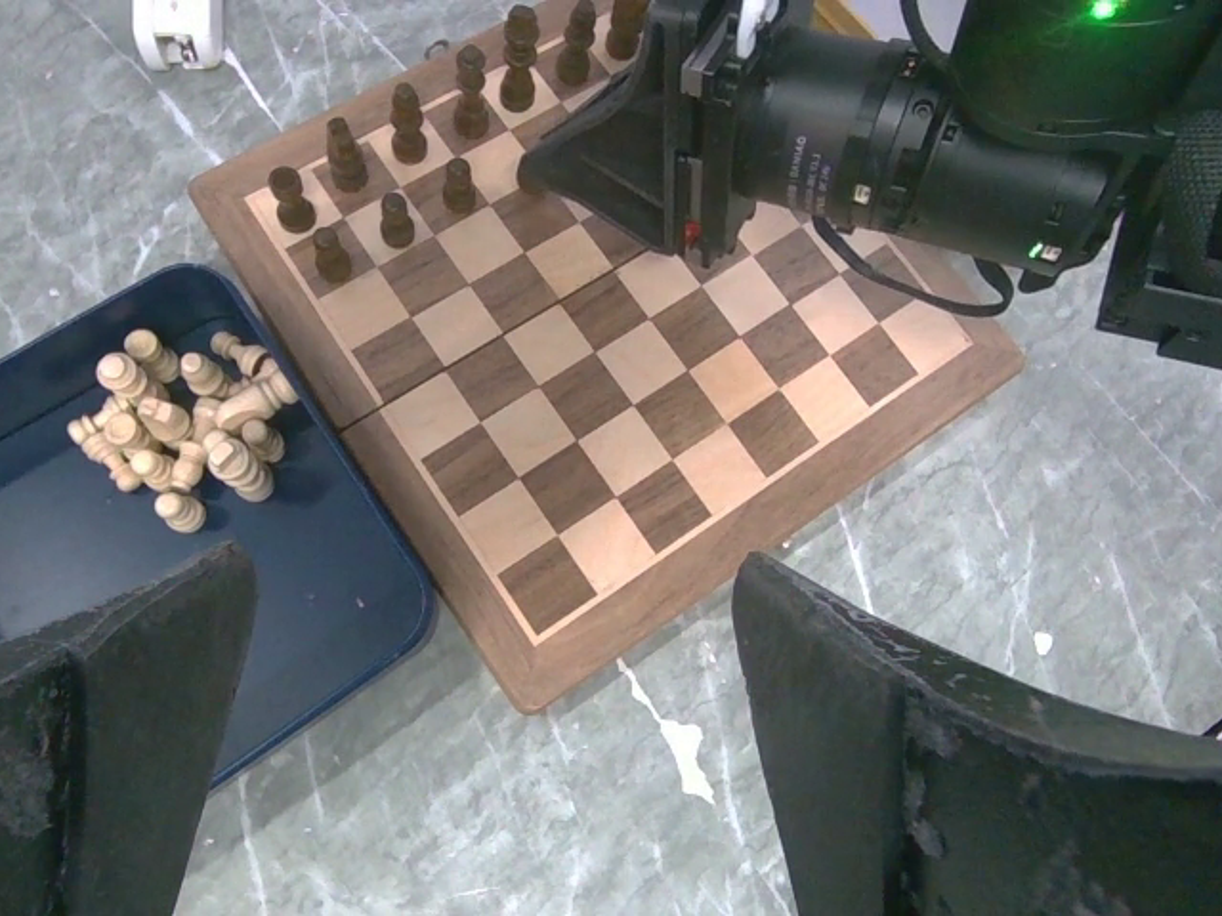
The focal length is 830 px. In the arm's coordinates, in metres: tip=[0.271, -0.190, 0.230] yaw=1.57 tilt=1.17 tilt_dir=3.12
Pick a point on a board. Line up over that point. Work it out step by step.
Board: at (608, 409)
Going straight down, the gripper lands at: (475, 641)
Error right in the picture ≈ 0.056 m
Error up in the picture ≈ 0.101 m
Picture right, in the arm's axes = (cos(yaw), sin(yaw)) = (cos(1.57), sin(1.57)) = (0.001, 1.000)
Picture up, in the arm's axes = (-sin(yaw), cos(yaw)) = (-1.000, 0.001)
Move = error right × picture right + error up × picture up = 0.056 × (0.001, 1.000) + 0.101 × (-1.000, 0.001) = (-0.101, 0.056) m
Target = tip + move = (0.271, -0.190) + (-0.101, 0.056) = (0.170, -0.134) m
Distance to move = √((-0.101)² + 0.056²) = 0.115 m
Lined up before moving (within 0.02 m)? 0.115 ≥ 0.02, so no
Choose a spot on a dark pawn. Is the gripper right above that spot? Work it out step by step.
Dark pawn: at (298, 214)
Going straight down, the gripper lands at: (475, 641)
Error right in the picture ≈ -0.086 m
Error up in the picture ≈ 0.185 m
Picture right, in the arm's axes = (cos(yaw), sin(yaw)) = (cos(1.57), sin(1.57)) = (0.001, 1.000)
Picture up, in the arm's axes = (-sin(yaw), cos(yaw)) = (-1.000, 0.001)
Move = error right × picture right + error up × picture up = -0.086 × (0.001, 1.000) + 0.185 × (-1.000, 0.001) = (-0.185, -0.086) m
Target = tip + move = (0.271, -0.190) + (-0.185, -0.086) = (0.086, -0.276) m
Distance to move = √((-0.185)² + (-0.086)²) = 0.204 m
Lined up (within 0.02 m)? 0.204 ≥ 0.02, so no
